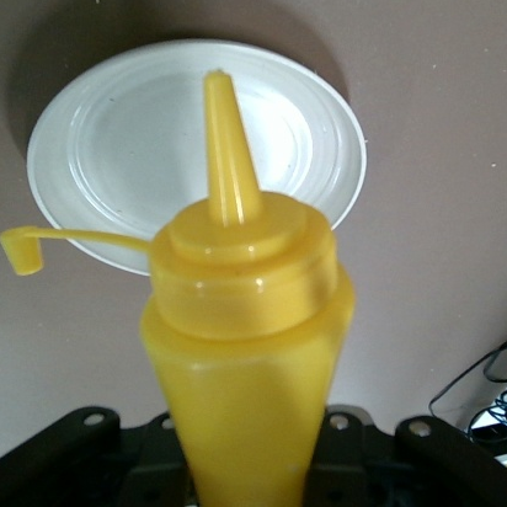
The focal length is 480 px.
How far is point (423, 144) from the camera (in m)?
0.34
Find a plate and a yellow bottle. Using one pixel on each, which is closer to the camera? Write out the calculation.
Plate: pixel (117, 149), depth ≈ 28.4 cm
Yellow bottle: pixel (245, 323), depth ≈ 9.4 cm
Depths: 9.4 < 28.4
Closer to the camera: yellow bottle
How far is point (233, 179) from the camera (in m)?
0.09
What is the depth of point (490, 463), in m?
0.10
